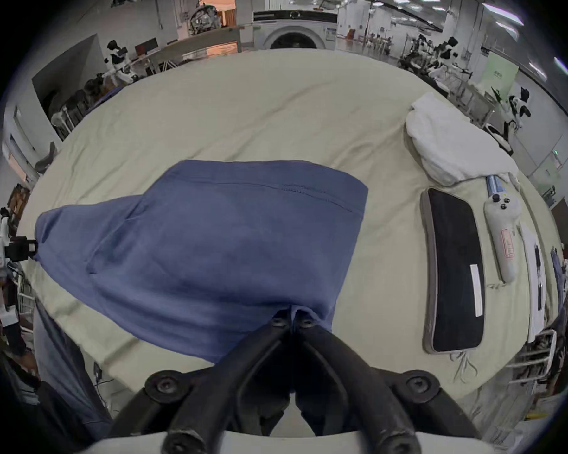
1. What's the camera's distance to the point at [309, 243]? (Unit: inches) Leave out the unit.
5.0
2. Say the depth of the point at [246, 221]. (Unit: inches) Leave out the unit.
5.5
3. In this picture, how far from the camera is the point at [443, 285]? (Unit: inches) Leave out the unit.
4.3
